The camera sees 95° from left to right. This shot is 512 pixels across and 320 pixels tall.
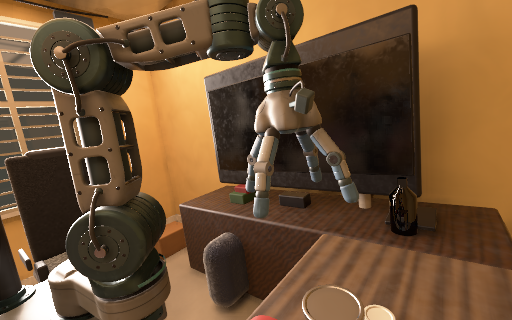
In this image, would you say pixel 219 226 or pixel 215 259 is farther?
pixel 219 226

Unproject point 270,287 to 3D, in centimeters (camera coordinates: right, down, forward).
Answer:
(9.4, 82.3, 152.4)

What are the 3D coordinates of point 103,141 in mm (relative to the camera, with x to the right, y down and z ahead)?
(-213, -26, 330)

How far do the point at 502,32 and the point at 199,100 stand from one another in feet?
7.601

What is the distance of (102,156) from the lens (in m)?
0.333

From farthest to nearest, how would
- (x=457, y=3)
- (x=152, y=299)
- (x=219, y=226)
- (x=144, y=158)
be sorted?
(x=144, y=158), (x=219, y=226), (x=457, y=3), (x=152, y=299)

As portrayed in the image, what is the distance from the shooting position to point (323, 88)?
132.8cm

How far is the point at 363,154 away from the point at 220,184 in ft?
5.631

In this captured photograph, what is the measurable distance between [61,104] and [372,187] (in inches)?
52.51

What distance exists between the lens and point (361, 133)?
125.2 cm

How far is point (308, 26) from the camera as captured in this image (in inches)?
67.33

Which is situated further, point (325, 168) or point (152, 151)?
point (152, 151)

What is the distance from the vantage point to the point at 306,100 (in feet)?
0.899

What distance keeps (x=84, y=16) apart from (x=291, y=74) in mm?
3177

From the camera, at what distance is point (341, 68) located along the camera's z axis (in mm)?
1249

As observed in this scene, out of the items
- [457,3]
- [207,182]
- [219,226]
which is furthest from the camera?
[207,182]

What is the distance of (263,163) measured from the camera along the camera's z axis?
1.069 ft

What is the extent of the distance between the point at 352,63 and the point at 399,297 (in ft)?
3.528

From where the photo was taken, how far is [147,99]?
3.029m

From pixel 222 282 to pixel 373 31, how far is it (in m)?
1.637

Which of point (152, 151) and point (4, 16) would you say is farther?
point (152, 151)

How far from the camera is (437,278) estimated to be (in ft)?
1.804

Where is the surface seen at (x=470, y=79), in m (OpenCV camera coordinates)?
(1.136, -0.426, 1.250)
